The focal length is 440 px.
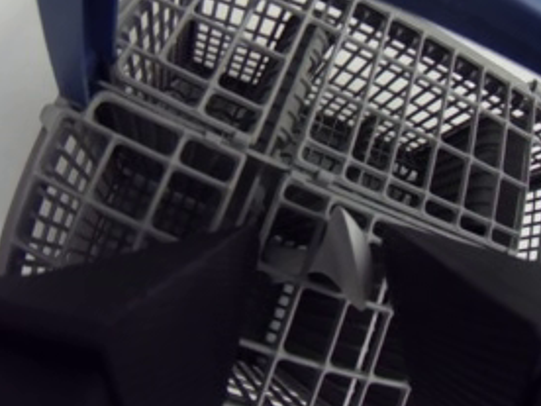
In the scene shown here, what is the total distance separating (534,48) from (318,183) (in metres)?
0.090

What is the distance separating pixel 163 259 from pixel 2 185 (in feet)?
0.640

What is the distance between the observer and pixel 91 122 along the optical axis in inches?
4.43

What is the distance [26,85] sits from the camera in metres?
0.225

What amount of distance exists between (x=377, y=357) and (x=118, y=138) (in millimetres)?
95

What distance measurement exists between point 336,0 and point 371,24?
1.6 centimetres

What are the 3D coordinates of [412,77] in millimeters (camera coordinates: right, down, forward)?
(48, -42, 141)

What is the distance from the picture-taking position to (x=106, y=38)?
0.323 feet

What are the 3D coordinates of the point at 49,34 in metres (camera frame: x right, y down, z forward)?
(-0.046, -0.032, 0.079)

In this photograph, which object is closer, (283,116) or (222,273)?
(222,273)

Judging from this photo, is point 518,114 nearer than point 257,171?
No

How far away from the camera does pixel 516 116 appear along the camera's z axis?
16.1 centimetres

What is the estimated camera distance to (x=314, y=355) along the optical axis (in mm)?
124

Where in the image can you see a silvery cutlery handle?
(344, 248)

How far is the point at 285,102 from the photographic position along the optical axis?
13.6cm

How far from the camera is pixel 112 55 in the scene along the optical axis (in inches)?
4.39

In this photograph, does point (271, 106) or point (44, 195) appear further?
point (271, 106)

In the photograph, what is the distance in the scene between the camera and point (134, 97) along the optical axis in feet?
0.386
